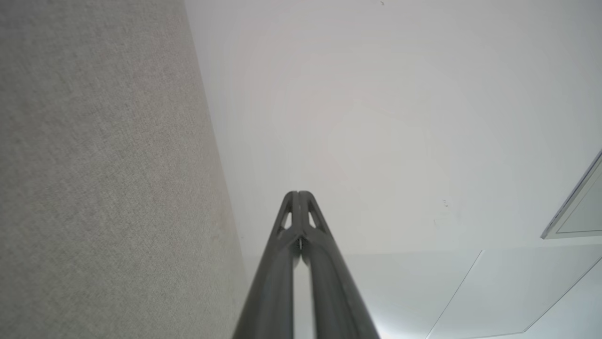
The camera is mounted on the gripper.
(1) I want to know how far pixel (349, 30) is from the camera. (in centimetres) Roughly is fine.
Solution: 47 centimetres
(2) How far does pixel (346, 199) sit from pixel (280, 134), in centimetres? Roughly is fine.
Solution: 29 centimetres
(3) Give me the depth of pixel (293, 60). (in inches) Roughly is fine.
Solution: 20 inches
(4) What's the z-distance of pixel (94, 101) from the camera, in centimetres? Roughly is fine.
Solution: 16 centimetres
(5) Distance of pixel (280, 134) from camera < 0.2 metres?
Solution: no
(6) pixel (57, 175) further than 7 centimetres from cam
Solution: yes
